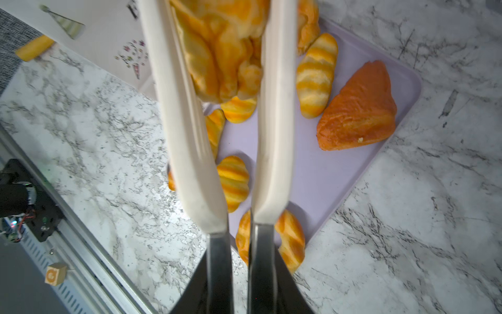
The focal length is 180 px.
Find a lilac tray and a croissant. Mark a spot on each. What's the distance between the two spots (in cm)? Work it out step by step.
Lilac tray: at (328, 172), depth ≈ 28.2 cm
Croissant: at (232, 171), depth ≈ 27.4 cm
Gap in the image plane ≈ 15.4 cm
Depth gap = 28.2 - 27.4 = 0.8 cm
Total distance = √(gap in the image plane² + depth gap²) = √(15.4² + 0.8²) = 15.4 cm
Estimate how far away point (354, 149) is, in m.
0.278
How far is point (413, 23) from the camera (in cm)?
28.3
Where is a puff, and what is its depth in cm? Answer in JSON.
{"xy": [356, 122], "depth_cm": 25.0}
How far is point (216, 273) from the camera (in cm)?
6.2
